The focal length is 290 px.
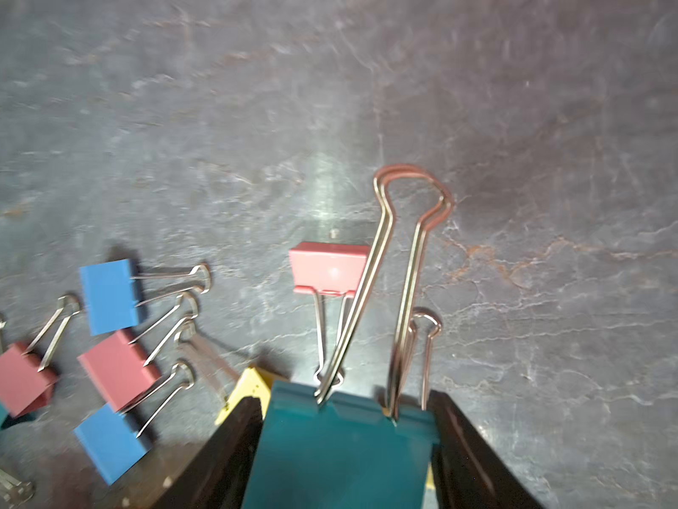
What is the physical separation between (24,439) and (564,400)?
466 millimetres

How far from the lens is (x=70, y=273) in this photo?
0.26 metres

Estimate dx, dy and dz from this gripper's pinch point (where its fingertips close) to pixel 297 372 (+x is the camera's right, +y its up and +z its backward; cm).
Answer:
(-3.3, -3.4, -12.1)

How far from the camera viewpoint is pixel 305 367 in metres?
0.21

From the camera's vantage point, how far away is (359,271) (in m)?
0.18

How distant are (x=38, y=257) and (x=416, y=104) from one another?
1.154ft

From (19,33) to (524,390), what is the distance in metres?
0.49

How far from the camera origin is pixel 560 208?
0.17 meters

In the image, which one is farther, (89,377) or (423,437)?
(89,377)

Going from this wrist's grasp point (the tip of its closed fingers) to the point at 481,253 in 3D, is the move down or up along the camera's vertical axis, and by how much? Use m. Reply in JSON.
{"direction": "up", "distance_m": 0.051}

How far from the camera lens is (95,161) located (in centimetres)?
24.5

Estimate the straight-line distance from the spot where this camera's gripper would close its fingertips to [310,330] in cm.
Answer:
11.9

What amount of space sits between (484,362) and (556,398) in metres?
0.05

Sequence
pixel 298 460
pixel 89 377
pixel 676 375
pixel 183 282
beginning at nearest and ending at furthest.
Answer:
1. pixel 298 460
2. pixel 676 375
3. pixel 183 282
4. pixel 89 377

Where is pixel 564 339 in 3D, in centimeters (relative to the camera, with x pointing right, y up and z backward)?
(14.1, -4.9, -17.7)

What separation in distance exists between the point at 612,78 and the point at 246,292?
26.9 centimetres

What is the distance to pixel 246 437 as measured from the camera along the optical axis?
8.1cm

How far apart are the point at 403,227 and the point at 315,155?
7.9 cm

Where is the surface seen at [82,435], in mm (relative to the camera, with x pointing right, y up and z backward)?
(-209, -138, -235)

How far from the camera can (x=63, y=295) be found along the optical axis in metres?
0.26

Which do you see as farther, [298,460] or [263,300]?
[263,300]

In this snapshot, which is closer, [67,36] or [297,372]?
[297,372]

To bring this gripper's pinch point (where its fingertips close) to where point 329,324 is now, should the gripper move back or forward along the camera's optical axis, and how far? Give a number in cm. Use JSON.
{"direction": "forward", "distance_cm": 11.4}

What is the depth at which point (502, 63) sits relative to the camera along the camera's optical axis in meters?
0.18

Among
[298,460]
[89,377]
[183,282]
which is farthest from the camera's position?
[89,377]

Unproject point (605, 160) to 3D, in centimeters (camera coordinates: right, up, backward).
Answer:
(15.8, 5.2, -16.8)

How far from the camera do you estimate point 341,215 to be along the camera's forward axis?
20.3cm
